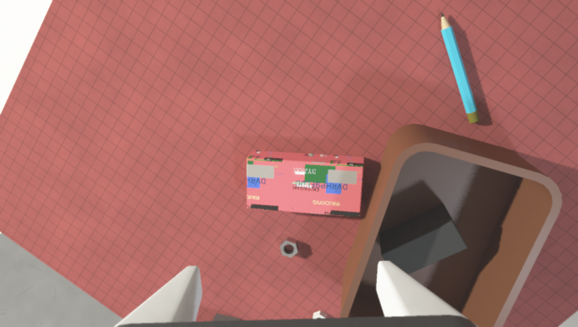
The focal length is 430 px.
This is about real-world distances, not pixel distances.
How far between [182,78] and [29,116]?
0.202 m

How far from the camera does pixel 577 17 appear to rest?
391 millimetres

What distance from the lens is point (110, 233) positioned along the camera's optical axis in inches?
21.16

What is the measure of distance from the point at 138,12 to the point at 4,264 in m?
0.523

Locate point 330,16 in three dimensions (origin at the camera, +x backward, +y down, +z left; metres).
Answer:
(-0.425, -0.147, -0.042)

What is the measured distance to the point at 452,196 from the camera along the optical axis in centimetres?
45.2

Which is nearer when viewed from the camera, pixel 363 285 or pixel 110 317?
pixel 363 285

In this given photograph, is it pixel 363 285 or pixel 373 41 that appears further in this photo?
pixel 363 285

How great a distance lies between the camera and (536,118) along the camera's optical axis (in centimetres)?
42.0

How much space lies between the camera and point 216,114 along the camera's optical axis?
472 millimetres

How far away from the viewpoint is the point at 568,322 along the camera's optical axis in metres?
1.283

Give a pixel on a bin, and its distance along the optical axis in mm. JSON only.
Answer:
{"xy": [478, 209], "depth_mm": 451}

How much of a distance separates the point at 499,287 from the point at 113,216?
17.33 inches

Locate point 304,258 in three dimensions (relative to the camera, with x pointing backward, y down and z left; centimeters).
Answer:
(-50.4, 11.2, -1.8)

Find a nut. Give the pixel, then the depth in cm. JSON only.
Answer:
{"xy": [287, 251], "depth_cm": 49.8}

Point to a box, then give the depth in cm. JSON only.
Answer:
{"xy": [305, 182], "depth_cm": 44.2}

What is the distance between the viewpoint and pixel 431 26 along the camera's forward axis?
413 mm

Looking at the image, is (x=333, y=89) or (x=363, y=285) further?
(x=363, y=285)

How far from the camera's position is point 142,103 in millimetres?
482

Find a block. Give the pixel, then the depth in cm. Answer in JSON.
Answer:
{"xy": [422, 240], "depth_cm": 41.7}

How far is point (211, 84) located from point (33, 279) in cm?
51.7

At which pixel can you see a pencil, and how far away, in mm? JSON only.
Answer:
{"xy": [459, 71], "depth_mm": 411}
